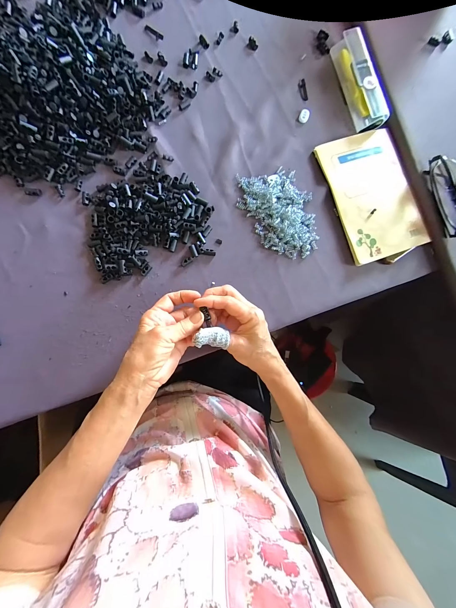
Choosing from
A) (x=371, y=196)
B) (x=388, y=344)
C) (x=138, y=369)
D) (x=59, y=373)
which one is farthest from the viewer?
(x=388, y=344)

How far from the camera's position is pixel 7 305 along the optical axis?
0.326 metres

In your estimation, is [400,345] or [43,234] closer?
[43,234]

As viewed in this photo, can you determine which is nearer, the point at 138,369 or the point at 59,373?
the point at 138,369

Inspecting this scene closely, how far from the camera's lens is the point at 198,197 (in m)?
0.362

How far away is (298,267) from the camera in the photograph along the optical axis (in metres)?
0.380

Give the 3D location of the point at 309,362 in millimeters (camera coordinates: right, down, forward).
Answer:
(302, 216, 878)

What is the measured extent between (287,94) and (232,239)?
276mm

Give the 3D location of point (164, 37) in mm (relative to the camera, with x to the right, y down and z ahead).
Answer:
(-103, -430, 385)

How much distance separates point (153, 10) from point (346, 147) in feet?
1.273

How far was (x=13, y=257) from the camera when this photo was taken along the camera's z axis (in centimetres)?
33.4

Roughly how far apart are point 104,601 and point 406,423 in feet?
2.098

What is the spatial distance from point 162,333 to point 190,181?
0.244 meters

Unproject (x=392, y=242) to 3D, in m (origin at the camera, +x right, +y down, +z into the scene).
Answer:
(0.268, -0.100, 0.388)

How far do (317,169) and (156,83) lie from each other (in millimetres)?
290

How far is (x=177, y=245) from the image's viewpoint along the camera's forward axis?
0.354 meters

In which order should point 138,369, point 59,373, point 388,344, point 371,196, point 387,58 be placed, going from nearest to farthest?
point 138,369, point 59,373, point 371,196, point 387,58, point 388,344

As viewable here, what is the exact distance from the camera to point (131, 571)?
168 millimetres

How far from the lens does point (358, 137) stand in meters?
0.402

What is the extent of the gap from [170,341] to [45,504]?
0.192 metres

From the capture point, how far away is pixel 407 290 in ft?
1.623

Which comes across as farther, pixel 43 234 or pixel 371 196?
pixel 371 196

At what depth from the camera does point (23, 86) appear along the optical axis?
30.1 centimetres
